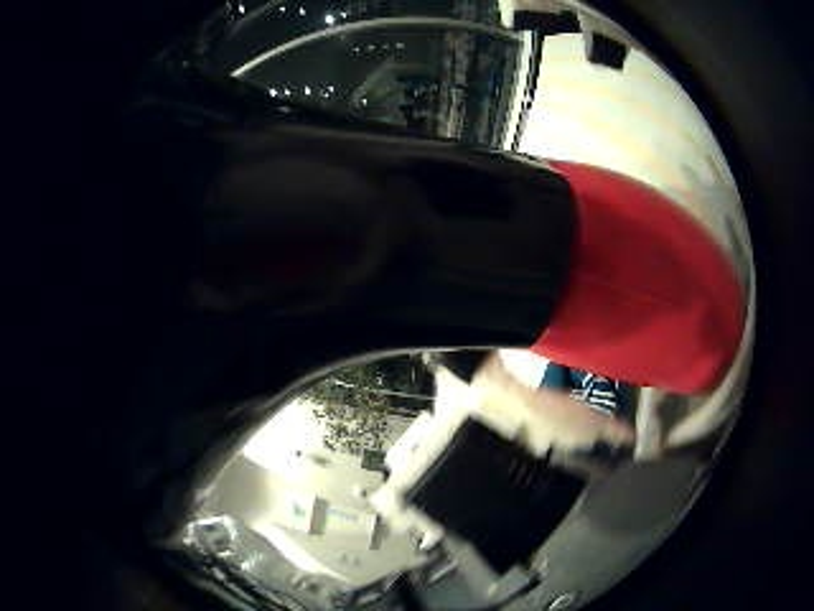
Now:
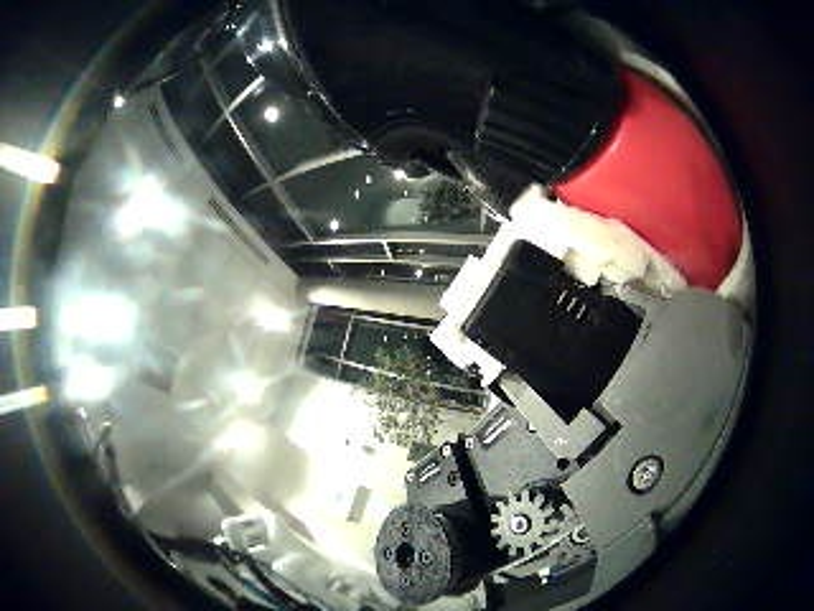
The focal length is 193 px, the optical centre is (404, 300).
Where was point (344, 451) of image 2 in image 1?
[299, 465]
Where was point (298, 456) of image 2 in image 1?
[256, 475]
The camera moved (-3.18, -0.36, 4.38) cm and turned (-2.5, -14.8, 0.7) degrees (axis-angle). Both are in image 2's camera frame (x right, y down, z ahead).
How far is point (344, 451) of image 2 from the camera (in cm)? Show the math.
Same point in image 1: (299, 465)
Lens distortion: too large to triangulate
Depth ≈ 280.1 cm
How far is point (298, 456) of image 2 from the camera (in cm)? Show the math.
Same point in image 1: (256, 475)
Lens distortion: too large to triangulate
Depth ≈ 279.4 cm
